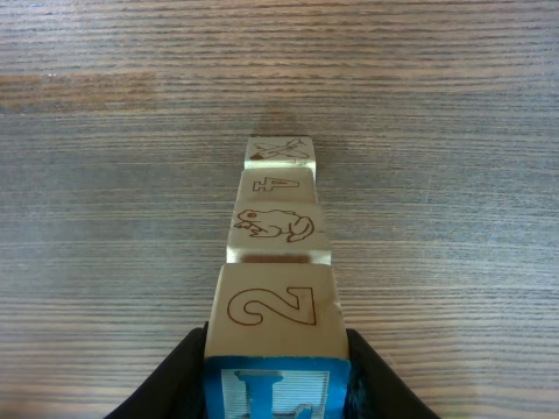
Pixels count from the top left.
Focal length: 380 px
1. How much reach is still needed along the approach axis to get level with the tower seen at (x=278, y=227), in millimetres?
28 mm
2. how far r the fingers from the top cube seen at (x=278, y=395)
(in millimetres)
16 mm
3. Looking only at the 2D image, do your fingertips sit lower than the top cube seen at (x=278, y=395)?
no
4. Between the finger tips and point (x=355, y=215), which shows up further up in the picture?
point (x=355, y=215)
